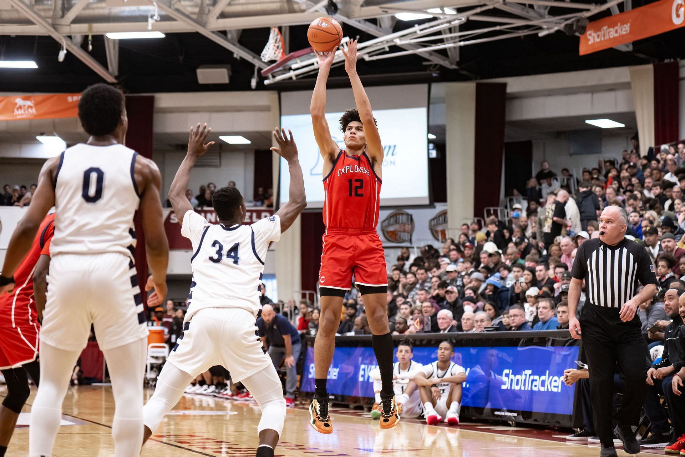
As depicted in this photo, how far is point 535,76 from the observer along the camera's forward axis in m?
21.3

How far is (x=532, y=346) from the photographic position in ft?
29.9

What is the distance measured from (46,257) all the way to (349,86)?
17.0m

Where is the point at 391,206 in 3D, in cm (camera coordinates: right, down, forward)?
(128, -57, 2002)

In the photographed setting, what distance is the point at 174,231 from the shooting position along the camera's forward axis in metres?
25.0

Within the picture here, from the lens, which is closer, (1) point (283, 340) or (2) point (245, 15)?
(1) point (283, 340)

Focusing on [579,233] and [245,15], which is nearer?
[579,233]

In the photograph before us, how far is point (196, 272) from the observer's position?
15.6 ft

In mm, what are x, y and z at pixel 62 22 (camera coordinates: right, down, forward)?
(-6276, -4620, 17359)

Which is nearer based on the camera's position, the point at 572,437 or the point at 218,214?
the point at 218,214

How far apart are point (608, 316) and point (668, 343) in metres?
1.25

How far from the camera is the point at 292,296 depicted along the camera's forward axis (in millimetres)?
23703

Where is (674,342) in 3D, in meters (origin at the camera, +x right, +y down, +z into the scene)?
(3.00, 1.03, 6.99)

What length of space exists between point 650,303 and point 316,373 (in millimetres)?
4323

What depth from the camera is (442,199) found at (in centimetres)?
2728

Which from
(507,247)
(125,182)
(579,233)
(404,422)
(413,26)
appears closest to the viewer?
(125,182)

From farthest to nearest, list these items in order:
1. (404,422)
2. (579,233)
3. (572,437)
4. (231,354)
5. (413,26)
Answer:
1. (413,26)
2. (579,233)
3. (404,422)
4. (572,437)
5. (231,354)

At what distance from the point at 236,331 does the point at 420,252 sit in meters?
15.9

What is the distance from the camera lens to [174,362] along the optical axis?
15.2 feet

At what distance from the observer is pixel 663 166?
1474 centimetres

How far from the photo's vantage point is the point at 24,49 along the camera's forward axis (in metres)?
22.5

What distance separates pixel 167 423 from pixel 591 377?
5.03 m

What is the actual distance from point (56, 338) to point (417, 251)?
20.3 m
